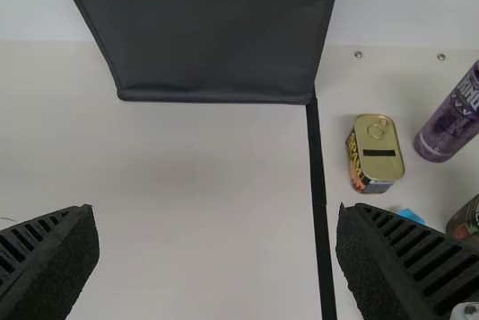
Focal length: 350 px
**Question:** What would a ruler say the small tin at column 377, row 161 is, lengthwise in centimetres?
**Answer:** Approximately 10.9 centimeters.

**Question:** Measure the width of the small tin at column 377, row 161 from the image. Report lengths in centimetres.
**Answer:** Approximately 6.3 centimeters.

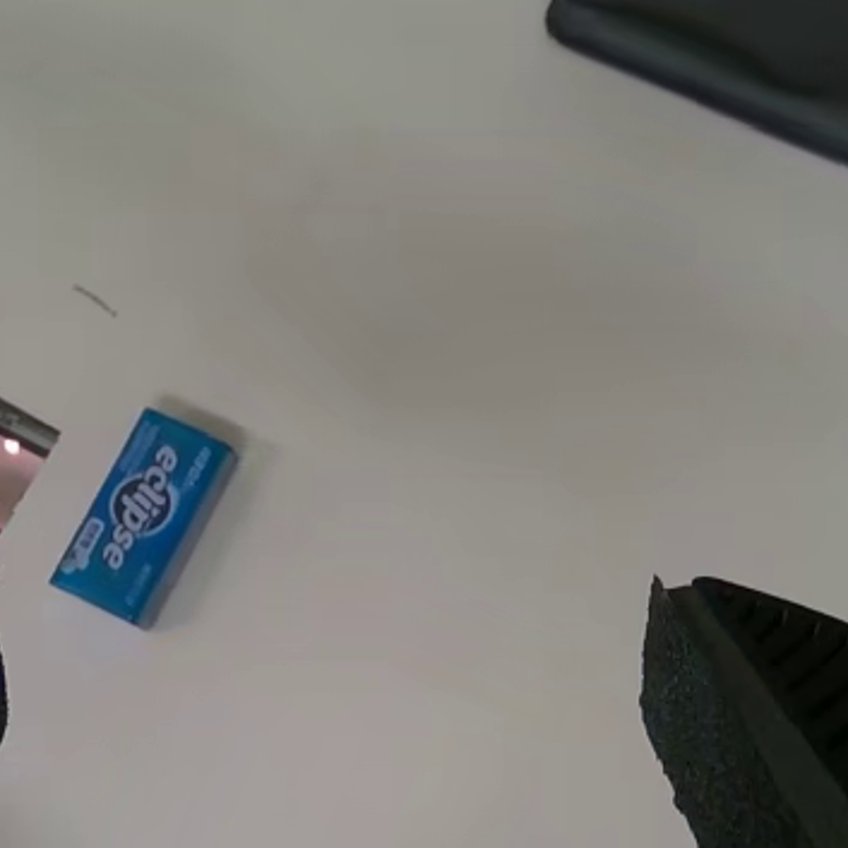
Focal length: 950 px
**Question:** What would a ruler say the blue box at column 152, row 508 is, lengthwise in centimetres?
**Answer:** Approximately 7.6 centimeters.

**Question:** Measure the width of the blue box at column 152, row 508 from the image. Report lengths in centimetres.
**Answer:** Approximately 4.0 centimeters.

